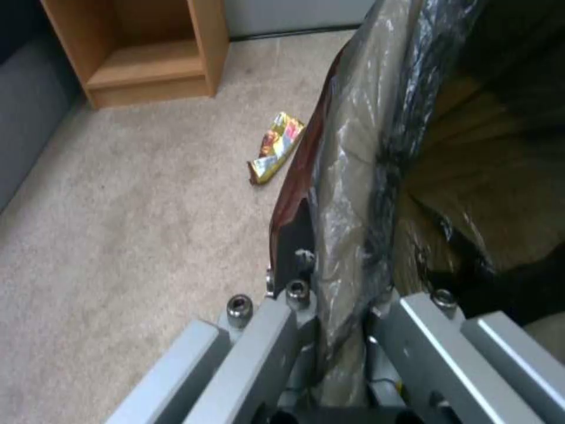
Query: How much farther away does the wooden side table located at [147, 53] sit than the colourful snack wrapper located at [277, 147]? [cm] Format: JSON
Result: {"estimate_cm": 26}
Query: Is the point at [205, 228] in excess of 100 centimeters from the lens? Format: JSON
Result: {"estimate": false}
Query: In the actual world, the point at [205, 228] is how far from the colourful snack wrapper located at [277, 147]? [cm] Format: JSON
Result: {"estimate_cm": 22}
